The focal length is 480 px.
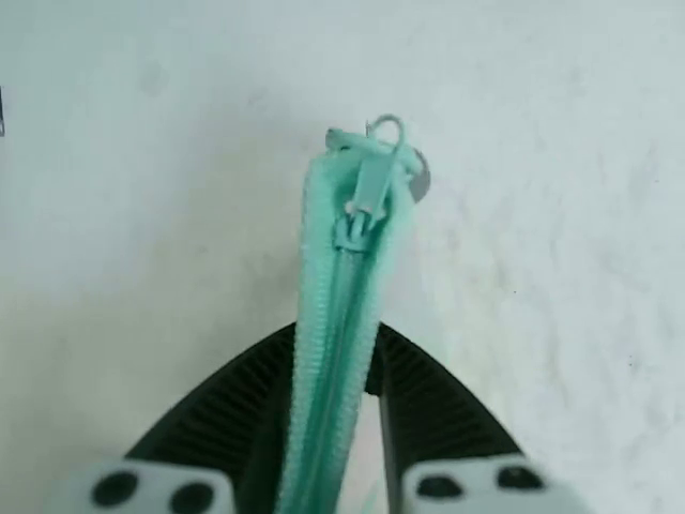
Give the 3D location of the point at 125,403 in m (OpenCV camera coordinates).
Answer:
(-0.167, 0.106, 0.353)

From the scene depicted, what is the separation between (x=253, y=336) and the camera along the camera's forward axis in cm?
33.8

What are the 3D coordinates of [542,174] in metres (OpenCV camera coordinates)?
(0.119, -0.053, 0.307)

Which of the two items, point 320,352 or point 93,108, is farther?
point 93,108

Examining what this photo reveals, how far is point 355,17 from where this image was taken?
0.349 metres

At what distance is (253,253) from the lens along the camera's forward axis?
0.347 m

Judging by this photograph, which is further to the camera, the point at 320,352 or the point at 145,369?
the point at 145,369

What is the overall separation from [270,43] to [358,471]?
1.015 feet

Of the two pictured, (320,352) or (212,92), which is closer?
(320,352)

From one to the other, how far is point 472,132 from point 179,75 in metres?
0.232

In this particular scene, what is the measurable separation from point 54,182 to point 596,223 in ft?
1.337

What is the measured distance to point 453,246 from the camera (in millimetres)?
314

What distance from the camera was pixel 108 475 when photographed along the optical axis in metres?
0.076

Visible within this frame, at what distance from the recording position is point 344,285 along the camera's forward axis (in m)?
0.123

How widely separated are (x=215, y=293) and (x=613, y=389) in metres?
0.266

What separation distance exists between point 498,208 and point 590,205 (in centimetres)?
5.4

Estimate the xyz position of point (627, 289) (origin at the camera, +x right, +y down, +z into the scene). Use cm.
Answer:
(16.3, 1.9, 28.9)

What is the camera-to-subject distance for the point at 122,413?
0.352m

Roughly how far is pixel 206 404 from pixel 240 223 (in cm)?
26.4

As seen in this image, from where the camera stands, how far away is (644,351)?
282 millimetres

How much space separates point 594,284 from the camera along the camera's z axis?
0.963 feet
